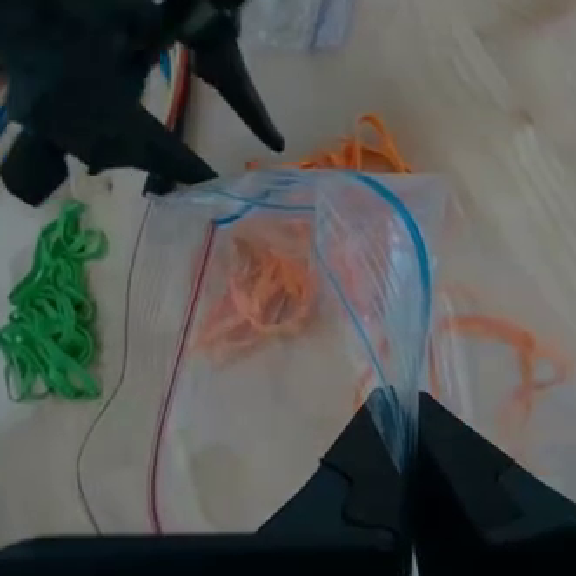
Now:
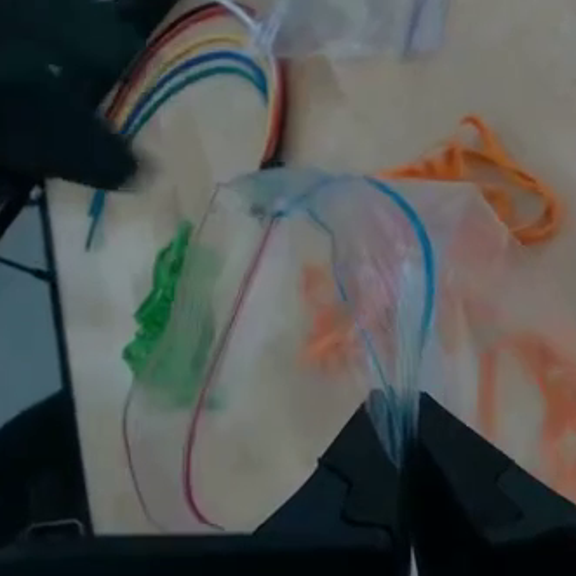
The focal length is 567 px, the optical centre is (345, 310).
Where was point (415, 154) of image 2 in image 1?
[314, 148]
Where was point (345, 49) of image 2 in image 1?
[253, 37]
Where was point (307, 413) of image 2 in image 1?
[191, 405]
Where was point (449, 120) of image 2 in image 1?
[347, 117]
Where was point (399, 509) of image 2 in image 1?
on the gripper
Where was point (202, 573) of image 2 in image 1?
on the gripper
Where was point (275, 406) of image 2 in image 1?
[158, 397]
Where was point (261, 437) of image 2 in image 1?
[142, 429]
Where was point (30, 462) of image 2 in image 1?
out of view
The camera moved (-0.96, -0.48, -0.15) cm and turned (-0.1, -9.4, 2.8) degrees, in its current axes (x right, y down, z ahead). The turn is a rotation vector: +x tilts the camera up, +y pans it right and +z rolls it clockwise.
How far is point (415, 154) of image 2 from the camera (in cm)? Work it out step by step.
Match in image 1: (314, 148)
Lens distortion: small
Corrected for the turn = (314, 148) rotated by (0.1, 9.4, -2.8) degrees = (399, 146)
Disparity in x = 399 - 415 = -16 px
Pixels from centre = 399 - 345 = 54 px
Depth = (focal length * move right - pixels from centre * move ahead) / disparity = (567 * (-0.96) - 54 * (-0.15)) / (-16) = (-544.32 - (-8.1)) / (-16) = -536.22 / (-16) = 33.5 cm
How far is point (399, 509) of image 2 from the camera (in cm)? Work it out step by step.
Match in image 1: it moves with the camera, so can't triangulate
Depth ~ 6.3 cm
